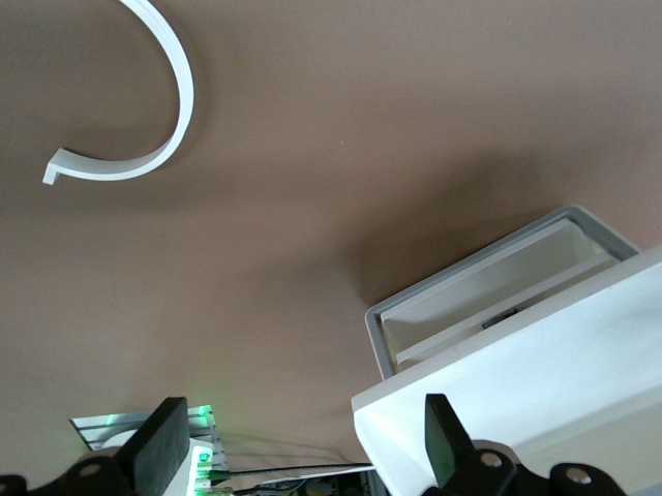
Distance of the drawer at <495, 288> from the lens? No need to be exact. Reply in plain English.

The depth is 486 mm.

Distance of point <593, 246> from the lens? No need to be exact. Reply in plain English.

The depth is 433 mm.

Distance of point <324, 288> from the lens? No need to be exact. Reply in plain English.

The depth is 490 mm.

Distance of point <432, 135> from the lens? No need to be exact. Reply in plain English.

The depth is 390 mm.

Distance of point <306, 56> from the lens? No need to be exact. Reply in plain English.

The depth is 332 mm.

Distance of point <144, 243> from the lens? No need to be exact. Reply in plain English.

The depth is 418 mm.

